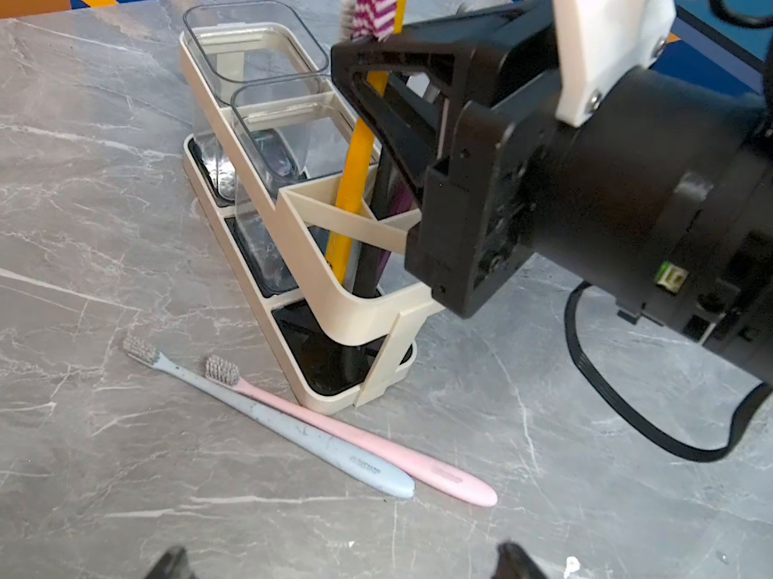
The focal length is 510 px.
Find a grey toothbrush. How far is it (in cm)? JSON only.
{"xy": [329, 448], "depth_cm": 29.1}
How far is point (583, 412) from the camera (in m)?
0.350
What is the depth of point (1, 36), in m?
0.441
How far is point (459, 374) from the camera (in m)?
0.346
